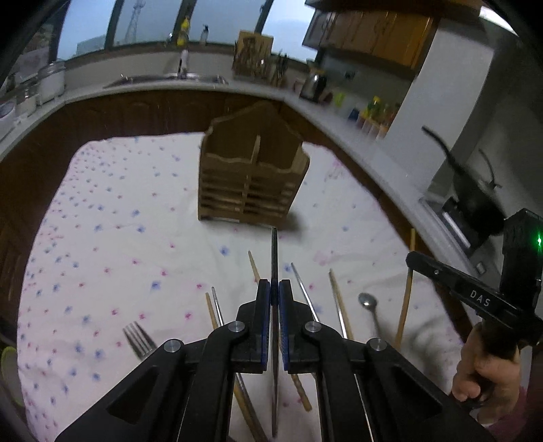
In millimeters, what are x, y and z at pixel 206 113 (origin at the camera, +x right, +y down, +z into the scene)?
(-412, -717, 1074)

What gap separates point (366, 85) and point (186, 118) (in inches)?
50.07

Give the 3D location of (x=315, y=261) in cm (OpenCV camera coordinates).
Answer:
(6.7, 4.8, 34.0)

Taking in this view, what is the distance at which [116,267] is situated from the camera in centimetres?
22.5

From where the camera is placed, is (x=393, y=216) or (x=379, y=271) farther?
(x=393, y=216)

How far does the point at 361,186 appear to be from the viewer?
0.585 m

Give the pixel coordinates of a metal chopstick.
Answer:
[274, 251]

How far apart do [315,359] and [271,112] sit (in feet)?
1.007

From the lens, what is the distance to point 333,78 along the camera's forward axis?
1.436m

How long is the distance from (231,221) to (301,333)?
0.948 feet

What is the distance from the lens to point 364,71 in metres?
1.124

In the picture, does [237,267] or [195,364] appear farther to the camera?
[237,267]

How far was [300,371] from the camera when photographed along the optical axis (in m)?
0.063

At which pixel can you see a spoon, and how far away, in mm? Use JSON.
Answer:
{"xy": [368, 302], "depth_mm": 305}

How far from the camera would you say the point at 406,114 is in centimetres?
73.0

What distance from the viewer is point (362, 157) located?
651mm

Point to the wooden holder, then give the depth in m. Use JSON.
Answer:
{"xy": [251, 183], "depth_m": 0.290}

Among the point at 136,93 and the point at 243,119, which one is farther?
the point at 136,93

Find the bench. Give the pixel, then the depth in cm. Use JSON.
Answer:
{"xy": [118, 238], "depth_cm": 25.4}

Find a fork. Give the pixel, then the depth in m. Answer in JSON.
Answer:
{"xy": [137, 340], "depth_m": 0.174}

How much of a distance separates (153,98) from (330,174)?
1078 mm

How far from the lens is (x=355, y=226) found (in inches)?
17.24
